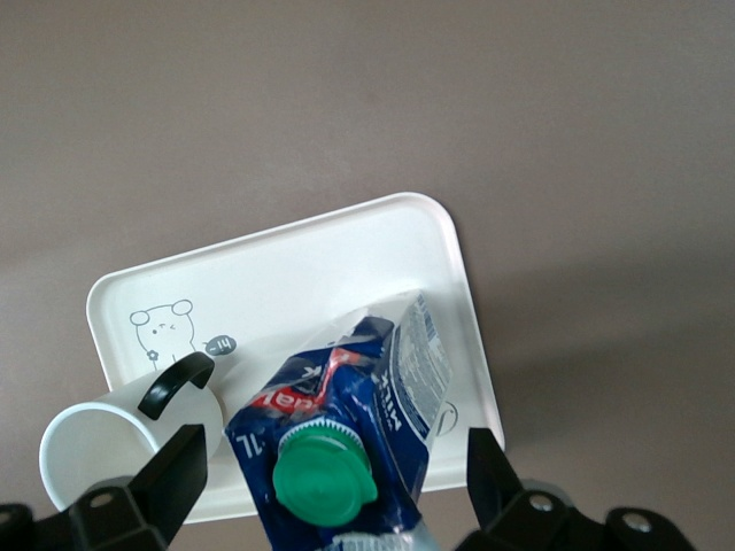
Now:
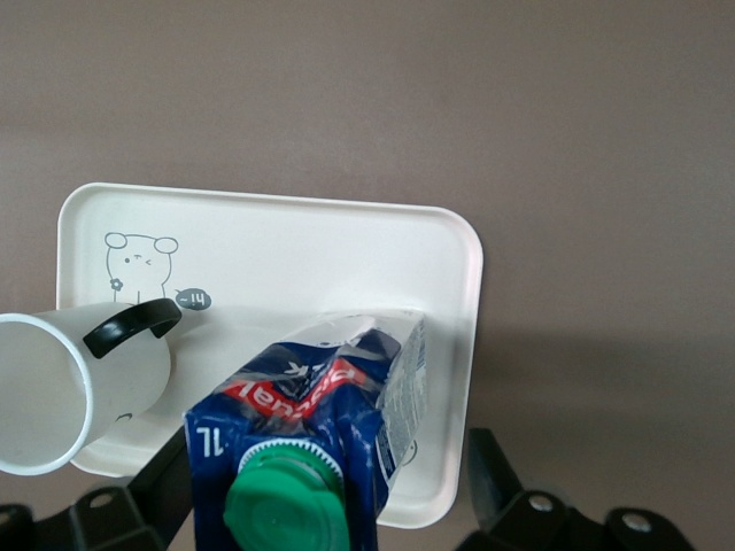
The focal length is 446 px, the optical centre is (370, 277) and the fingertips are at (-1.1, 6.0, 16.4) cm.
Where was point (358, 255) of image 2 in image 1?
[346, 258]
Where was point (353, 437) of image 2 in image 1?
[356, 404]
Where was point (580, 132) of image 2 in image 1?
[501, 82]
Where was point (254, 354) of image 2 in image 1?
[275, 371]
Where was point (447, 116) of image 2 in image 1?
[380, 111]
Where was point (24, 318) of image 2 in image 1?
[86, 406]
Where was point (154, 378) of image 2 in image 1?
[209, 424]
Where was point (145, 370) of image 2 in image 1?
[199, 419]
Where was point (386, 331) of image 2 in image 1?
[377, 315]
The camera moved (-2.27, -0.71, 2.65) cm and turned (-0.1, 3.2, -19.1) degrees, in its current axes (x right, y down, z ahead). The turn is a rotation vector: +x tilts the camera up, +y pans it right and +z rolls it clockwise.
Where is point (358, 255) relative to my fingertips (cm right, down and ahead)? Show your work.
Same point in image 1: (346, 258)
Lens distortion: small
With the camera's turn undone = (346, 258) rotated by (0.1, -3.2, 19.1) degrees = (329, 246)
Shift in x = 329 - 358 = -29 px
Pixels from centre = 329 - 370 = -41 px
Depth = (focal length · move right - pixels from centre · move ahead) / shift = (446 · (-2.27) - (-41) · 2.65) / (-29) = (-1012.42 - (-108.65)) / (-29) = -903.77 / (-29) = 31.2 cm
Right of the camera = (x - centre x) · depth / focal length = (358 - 370) · 31.2 / 446 = -0.8 cm
Down from the camera = (y - centre y) · depth / focal length = (255 - 277) · 31.2 / 446 = -1.5 cm
Offset = (right, down, depth) - fingertips = (-0.8, -1.5, 31.2) - (-1.1, 6.0, 16.4) = (0.3, -7.5, 14.8) cm
Between the fingers? no
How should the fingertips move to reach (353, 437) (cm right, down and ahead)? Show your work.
Same point in image 1: (356, 404)
Lens distortion: small
With the camera's turn undone = (356, 404) rotated by (0.1, -3.2, 19.1) degrees = (291, 388)
Shift in x = 291 - 353 = -62 px
Pixels from centre = 291 - 370 = -79 px
Depth = (focal length · move right - pixels from centre · move ahead) / shift = (446 · (-2.27) - (-79) · 2.65) / (-62) = (-1012.42 - (-209.35)) / (-62) = -803.07 / (-62) = 13.0 cm
Right of the camera = (x - centre x) · depth / focal length = (353 - 370) · 13.0 / 446 = -0.5 cm
Down from the camera = (y - centre y) · depth / focal length = (437 - 277) · 13.0 / 446 = 4.7 cm
Offset = (right, down, depth) - fingertips = (-0.5, 4.7, 13.0) - (-1.1, 6.0, 16.4) = (0.6, -1.3, -3.4) cm
Between the fingers? maybe
